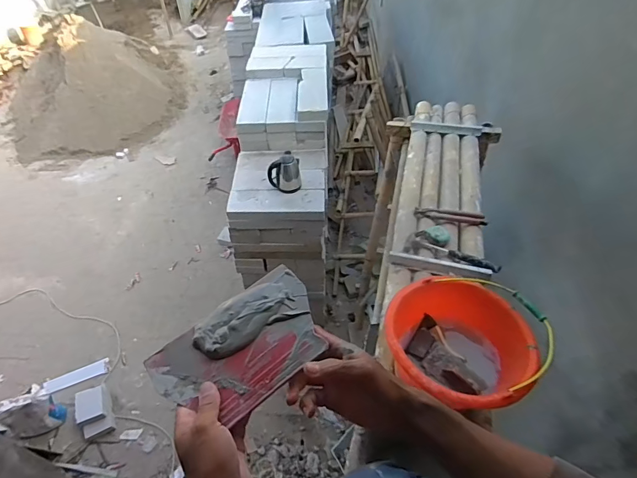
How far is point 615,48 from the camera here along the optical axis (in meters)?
1.352

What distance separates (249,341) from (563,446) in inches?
70.78

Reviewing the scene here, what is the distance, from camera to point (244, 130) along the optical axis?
2.656m

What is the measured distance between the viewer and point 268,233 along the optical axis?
254.2cm

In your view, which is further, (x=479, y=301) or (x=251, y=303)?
(x=479, y=301)

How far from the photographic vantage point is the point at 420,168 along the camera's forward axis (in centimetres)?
160.2

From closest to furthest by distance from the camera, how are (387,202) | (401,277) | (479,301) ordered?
(479,301) → (401,277) → (387,202)

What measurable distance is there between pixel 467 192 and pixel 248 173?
1.494 metres

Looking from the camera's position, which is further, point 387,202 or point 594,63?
point 387,202

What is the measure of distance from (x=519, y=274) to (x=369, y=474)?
5.360ft

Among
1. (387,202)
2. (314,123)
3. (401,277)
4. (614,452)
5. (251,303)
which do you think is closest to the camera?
(251,303)

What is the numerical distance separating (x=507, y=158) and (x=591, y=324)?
72.2 centimetres

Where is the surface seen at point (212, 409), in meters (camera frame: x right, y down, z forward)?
(-0.116, 0.185, 0.433)

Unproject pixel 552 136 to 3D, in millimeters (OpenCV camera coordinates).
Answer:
(846, -376, 1570)

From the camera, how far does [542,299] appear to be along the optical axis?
176.0cm

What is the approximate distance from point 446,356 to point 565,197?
37.28 inches

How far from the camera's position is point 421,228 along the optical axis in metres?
1.383

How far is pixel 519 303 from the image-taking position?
34.87 inches

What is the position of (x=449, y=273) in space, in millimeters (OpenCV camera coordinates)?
(364, 97, 1186)

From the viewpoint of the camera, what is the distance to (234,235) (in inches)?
99.56

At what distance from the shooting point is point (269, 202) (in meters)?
2.470

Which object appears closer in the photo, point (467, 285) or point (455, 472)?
point (455, 472)

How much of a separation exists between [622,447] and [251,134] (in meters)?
2.364
